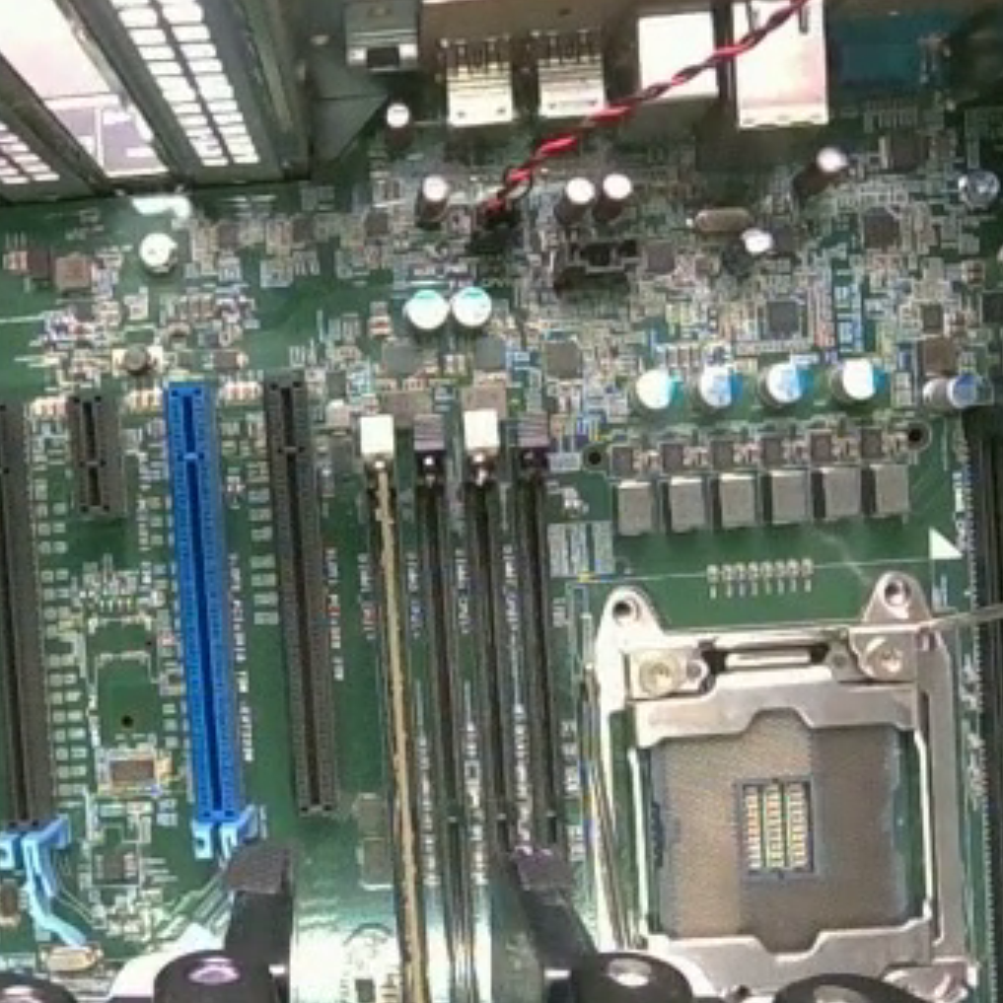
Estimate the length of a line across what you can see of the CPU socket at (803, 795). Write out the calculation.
Physical size: about 7.4 cm
Endpoints: (602, 806), (960, 787)
Size in pixels = sqrt((960 - 602)^2 + (806 - 787)^2) = 359 px
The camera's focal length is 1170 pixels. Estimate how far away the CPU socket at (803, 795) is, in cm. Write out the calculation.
Distance from the camera = focal length * physical size / size in pixels = 1170 * 7.4 / 359 = 24.1 cm
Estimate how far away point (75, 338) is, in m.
0.25
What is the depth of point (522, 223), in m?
0.23
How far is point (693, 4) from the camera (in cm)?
21.3
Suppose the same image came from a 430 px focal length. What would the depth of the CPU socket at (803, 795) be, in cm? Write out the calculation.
Distance from the camera = focal length * physical size / size in pixels = 430 * 7.4 / 359 = 8.9 cm
